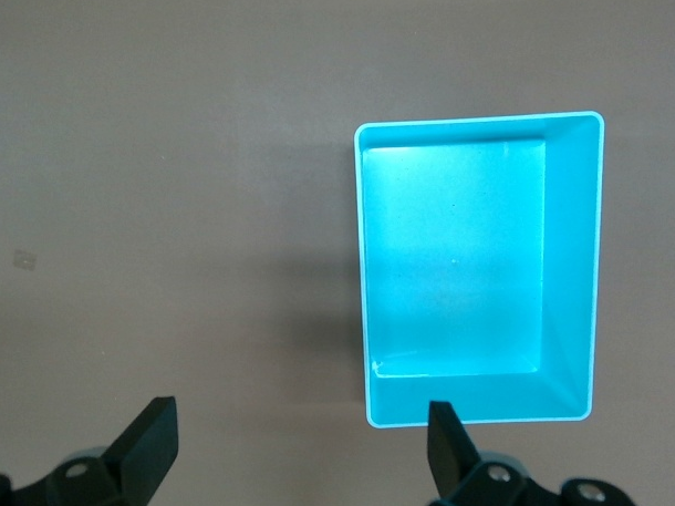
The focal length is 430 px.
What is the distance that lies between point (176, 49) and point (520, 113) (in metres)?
0.415

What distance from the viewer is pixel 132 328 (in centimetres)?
55.4

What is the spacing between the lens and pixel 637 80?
19.59 inches

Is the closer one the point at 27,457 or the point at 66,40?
the point at 66,40

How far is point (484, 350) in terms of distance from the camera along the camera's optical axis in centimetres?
54.7

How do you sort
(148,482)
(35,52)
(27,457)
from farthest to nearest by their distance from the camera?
(27,457) → (35,52) → (148,482)

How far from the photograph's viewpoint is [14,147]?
52.6 cm

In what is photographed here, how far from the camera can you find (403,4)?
493 mm

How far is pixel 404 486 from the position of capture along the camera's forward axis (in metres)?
0.575

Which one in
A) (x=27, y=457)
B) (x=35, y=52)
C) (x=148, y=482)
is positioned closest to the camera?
(x=148, y=482)

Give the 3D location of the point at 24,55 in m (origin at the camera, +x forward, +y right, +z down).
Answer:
(0.510, -0.377, -0.237)

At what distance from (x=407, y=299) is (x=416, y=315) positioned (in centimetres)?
2.3

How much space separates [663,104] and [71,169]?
0.718 metres

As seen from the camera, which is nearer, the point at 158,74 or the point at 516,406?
the point at 516,406

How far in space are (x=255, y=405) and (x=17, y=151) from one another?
440 millimetres

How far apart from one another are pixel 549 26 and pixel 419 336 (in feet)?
1.303

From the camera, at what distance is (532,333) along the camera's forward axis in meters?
0.543

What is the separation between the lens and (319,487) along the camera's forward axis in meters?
0.578

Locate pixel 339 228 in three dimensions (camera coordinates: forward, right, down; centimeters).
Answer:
(53.0, 0.2, -3.0)

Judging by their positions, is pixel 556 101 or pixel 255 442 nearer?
pixel 556 101

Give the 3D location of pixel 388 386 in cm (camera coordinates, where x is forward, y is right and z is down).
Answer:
(53.6, 6.4, 16.8)

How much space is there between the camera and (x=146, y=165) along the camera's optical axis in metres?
0.525

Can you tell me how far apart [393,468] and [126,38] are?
640 mm
